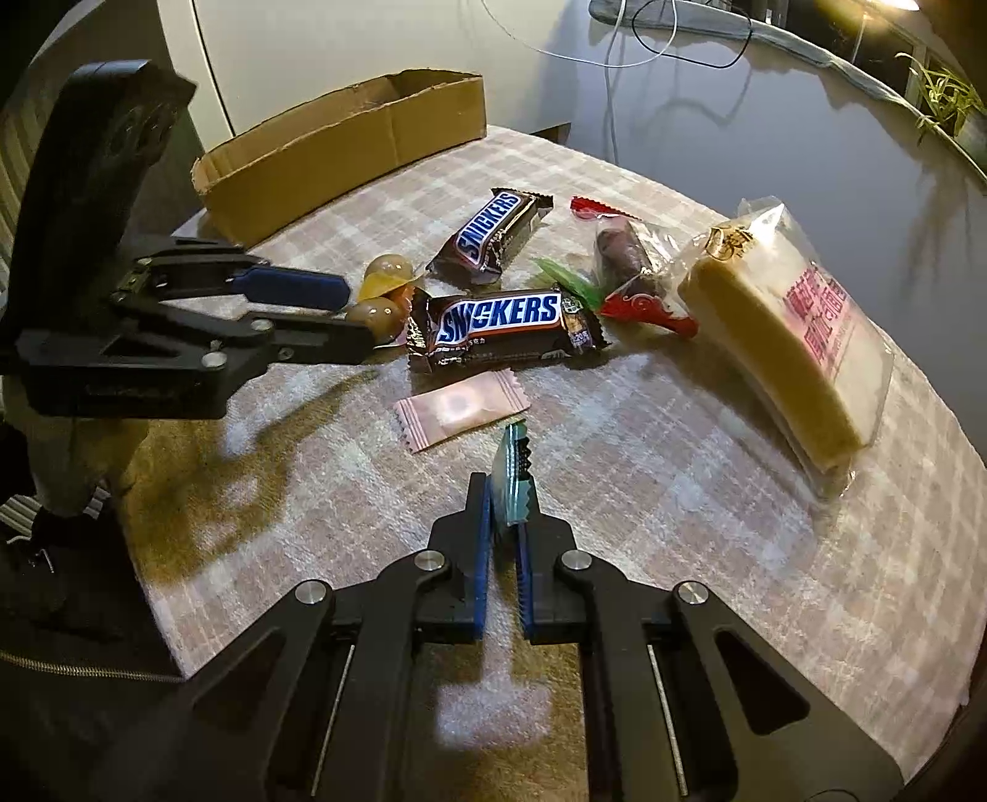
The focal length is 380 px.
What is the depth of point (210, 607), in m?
0.10
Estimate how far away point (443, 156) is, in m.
0.28
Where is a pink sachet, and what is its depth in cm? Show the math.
Position in the image: (481, 399)
Edge pixels: (402, 428), (518, 383)
Size in pixels = √((518 − 402)² + (428 − 383)²) = 124 px
True size ≈ 4.9 cm
Depth = focal length × true size ÷ size in pixels = 380 × 4.9 ÷ 124 = 15.0 cm
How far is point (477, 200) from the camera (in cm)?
23.1
